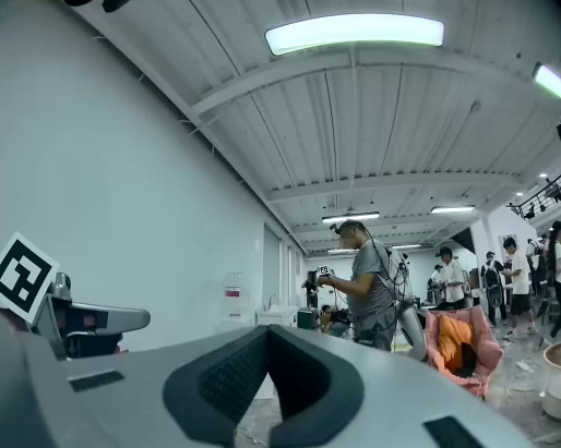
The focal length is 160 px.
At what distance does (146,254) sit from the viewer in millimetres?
965

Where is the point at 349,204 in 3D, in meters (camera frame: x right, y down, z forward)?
(1.413, -0.415, 3.290)

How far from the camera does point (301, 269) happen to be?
4.938 metres

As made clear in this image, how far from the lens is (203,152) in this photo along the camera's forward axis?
5.641ft

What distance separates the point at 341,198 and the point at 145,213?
3164 millimetres

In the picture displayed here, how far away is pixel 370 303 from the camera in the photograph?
961 mm

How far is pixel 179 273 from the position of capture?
1218mm

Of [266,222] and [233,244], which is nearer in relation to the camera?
[233,244]

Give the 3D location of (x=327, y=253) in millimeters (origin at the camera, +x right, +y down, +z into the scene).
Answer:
(1478, 895, 4995)

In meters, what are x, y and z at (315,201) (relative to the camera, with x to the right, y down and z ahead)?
(0.722, -0.471, 3.360)

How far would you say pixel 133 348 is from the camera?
666 mm

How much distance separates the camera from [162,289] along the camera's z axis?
1.021 m

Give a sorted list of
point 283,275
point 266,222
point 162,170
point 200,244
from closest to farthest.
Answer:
1. point 162,170
2. point 200,244
3. point 266,222
4. point 283,275

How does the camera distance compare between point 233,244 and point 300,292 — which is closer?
point 233,244

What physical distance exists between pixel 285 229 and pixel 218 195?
2.742 metres

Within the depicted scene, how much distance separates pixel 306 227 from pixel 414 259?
3.410m

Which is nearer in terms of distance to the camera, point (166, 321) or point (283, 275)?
point (166, 321)

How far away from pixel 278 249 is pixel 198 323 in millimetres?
3081

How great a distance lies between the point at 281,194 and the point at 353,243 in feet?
6.211

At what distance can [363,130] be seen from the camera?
5.827 ft

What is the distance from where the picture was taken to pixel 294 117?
167.9 centimetres

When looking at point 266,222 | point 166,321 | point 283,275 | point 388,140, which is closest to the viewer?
point 166,321

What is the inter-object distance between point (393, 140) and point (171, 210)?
8.597 feet
